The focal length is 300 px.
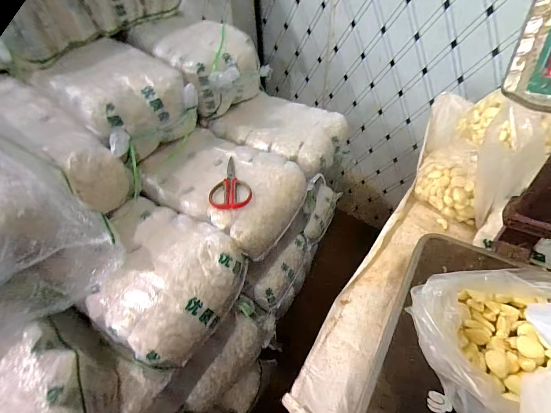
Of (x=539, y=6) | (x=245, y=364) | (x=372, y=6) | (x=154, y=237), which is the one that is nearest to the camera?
(x=539, y=6)

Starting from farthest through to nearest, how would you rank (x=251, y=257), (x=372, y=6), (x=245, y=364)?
(x=372, y=6) → (x=245, y=364) → (x=251, y=257)

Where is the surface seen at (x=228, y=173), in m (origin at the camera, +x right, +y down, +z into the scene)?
(-0.118, -0.083, 0.759)

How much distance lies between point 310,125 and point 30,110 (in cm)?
68.4

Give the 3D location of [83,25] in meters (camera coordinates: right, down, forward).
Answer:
(-0.537, -0.505, 0.850)

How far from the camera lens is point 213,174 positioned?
30.02 inches

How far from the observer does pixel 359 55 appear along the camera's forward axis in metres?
1.120

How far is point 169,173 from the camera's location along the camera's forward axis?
0.788m

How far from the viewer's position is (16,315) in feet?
1.848

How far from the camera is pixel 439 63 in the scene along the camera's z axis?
3.223 ft

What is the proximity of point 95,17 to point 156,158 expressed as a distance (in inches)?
16.38

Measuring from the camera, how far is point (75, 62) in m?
0.794

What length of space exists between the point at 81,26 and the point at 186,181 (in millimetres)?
549

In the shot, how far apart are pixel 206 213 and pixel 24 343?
1.277ft

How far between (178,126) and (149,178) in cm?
15.7

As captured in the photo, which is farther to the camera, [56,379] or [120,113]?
[120,113]

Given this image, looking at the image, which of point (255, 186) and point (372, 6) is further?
point (372, 6)

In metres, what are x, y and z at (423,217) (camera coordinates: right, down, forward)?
(0.312, 0.024, 0.640)

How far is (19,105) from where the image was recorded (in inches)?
26.10

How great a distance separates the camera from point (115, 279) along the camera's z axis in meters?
0.600

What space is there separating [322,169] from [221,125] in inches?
13.23

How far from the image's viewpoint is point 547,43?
0.337 meters

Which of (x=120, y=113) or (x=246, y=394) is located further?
(x=246, y=394)
